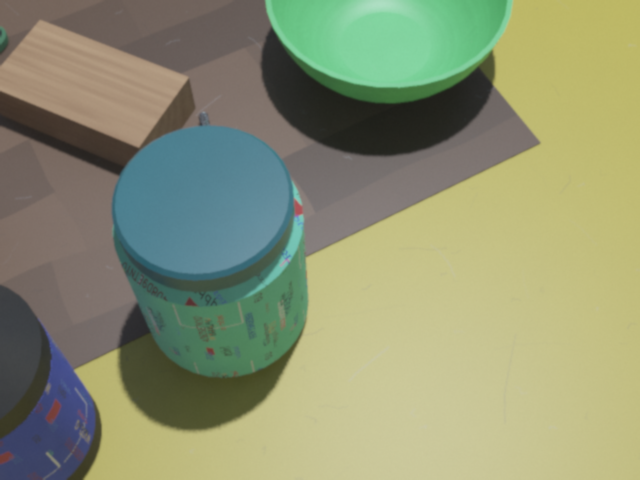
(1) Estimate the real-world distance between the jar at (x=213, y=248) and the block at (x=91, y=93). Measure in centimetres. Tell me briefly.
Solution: Close to 18.9 cm.
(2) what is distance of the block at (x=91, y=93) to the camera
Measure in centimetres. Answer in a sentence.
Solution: Its depth is about 51.8 cm.
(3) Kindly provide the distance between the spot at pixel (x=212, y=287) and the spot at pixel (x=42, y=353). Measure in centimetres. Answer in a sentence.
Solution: That's roughly 7.2 cm.
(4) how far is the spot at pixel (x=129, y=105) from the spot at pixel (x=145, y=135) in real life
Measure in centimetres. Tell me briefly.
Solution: 2.4 cm
